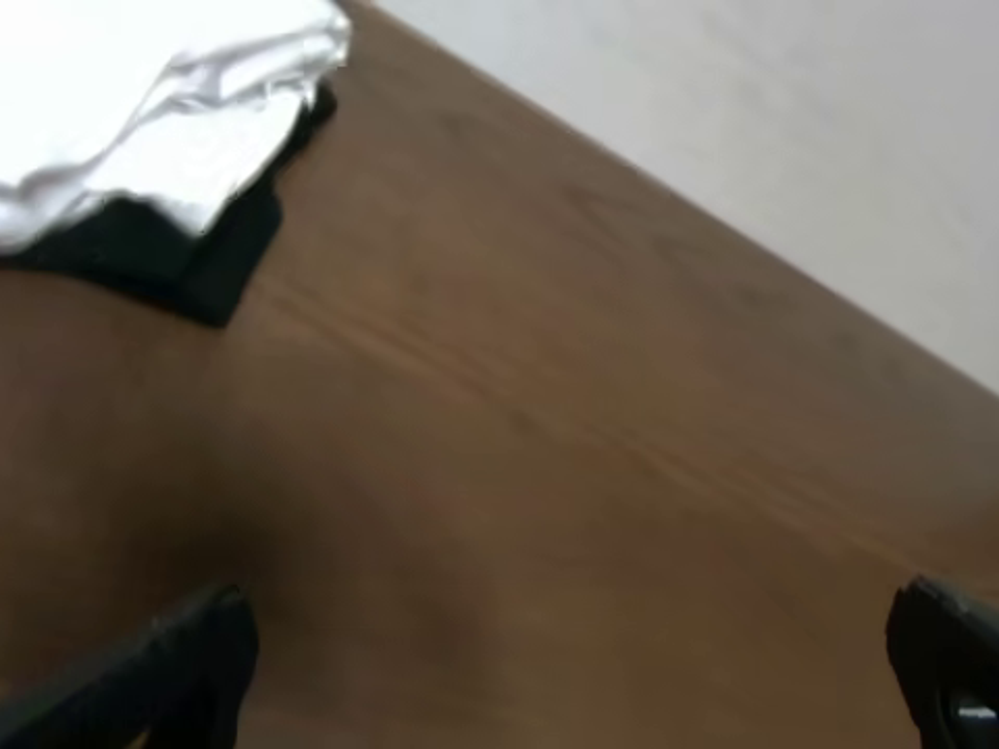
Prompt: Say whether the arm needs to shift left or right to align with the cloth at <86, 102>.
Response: Left

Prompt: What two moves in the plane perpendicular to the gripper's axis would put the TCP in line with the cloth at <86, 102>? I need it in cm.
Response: Left 17.5cm, then up 5.5cm

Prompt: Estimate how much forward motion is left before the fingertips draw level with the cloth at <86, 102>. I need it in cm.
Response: Approximately 18.7cm

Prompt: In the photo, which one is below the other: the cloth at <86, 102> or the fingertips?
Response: The fingertips

